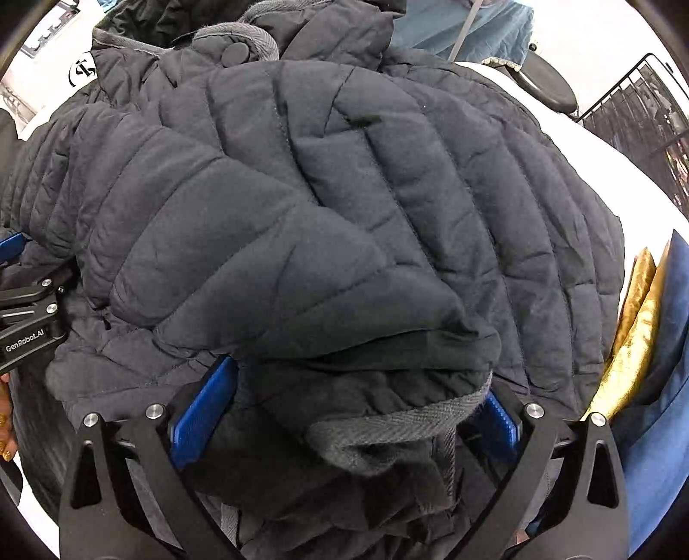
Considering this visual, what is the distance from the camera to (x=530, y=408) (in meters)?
0.063

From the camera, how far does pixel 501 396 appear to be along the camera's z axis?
75 mm

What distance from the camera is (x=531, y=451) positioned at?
0.046 metres

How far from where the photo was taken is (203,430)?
0.232 feet

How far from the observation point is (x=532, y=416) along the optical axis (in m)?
0.060

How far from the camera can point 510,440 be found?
57mm

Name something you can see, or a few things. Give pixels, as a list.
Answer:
- black wire rack [637,108]

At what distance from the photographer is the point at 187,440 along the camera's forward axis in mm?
60

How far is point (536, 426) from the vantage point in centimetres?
5.5
